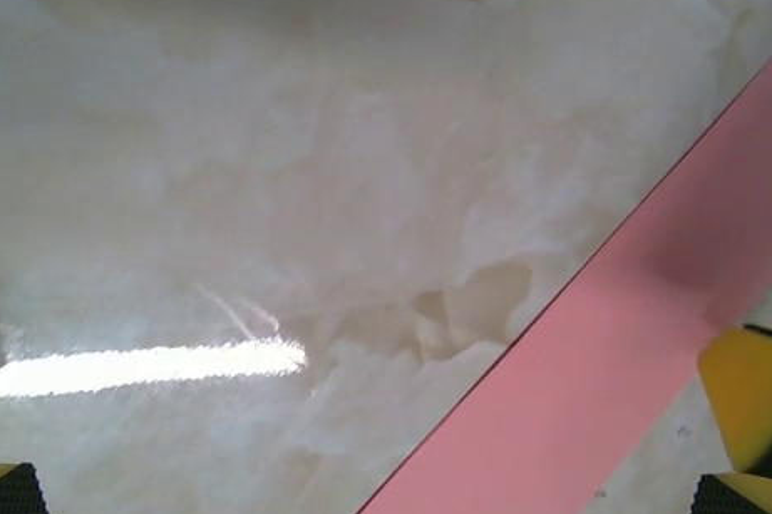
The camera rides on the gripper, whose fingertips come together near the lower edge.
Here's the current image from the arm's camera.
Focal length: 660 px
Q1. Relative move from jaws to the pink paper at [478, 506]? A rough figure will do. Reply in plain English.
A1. I can touch the pink paper at [478, 506] with my fingertips by moving 0.04 m right, 0.09 m down and 0.08 m forward.

